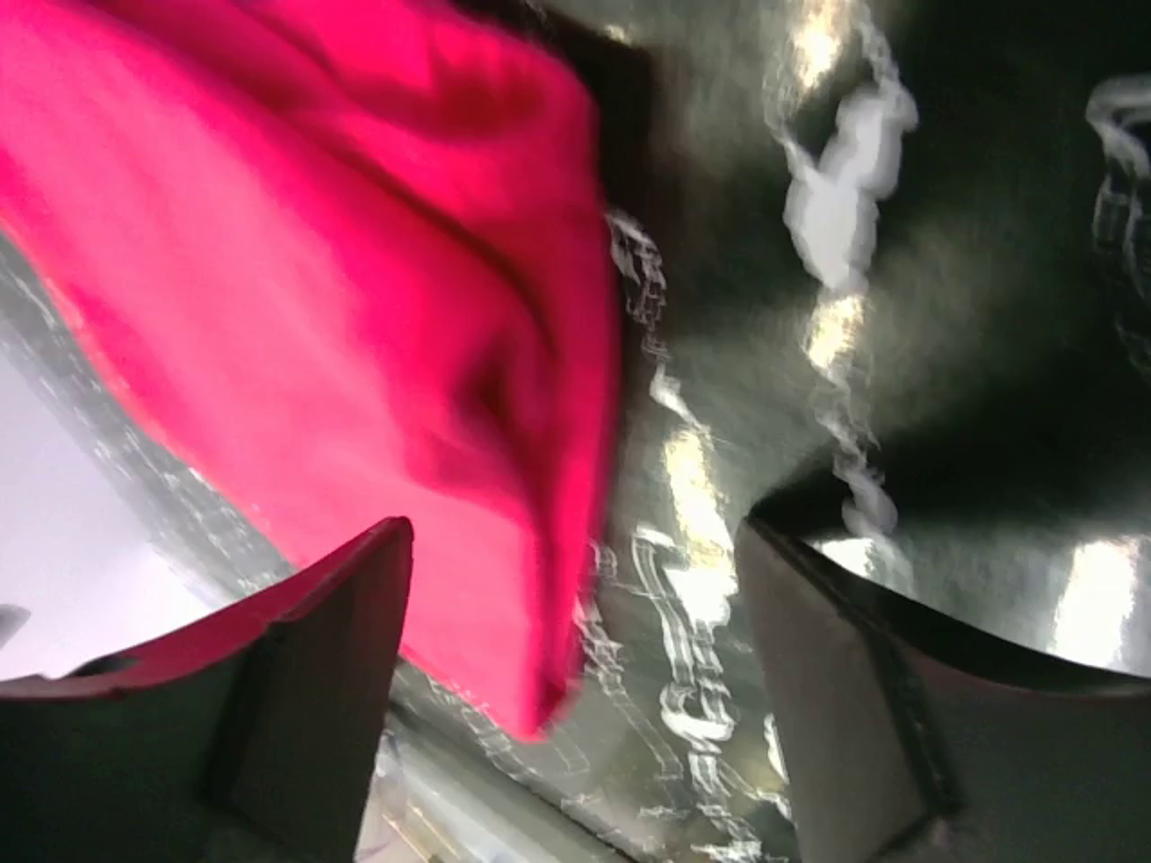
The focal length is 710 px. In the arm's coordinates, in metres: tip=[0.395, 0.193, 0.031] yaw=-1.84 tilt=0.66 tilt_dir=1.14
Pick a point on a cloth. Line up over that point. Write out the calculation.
Cloth: at (310, 223)
Going straight down, the gripper lands at: (634, 468)
Error right in the image ≈ -0.052 m
Error up in the image ≈ 0.058 m
Image right, in the arm's axes = (cos(yaw), sin(yaw)) = (cos(-1.84), sin(-1.84)) = (-0.266, -0.964)
Image up, in the arm's axes = (-sin(yaw), cos(yaw)) = (0.964, -0.266)
Move = error right · image right + error up · image up = -0.052 · (-0.266, -0.964) + 0.058 · (0.964, -0.266) = (0.070, 0.035) m
Target = tip + move = (0.395, 0.193) + (0.070, 0.035) = (0.465, 0.228) m
Distance to move = √(0.070² + 0.035²) = 0.078 m
Lined up to begin with (within 0.02 m)? 0.078 ≥ 0.02, so no
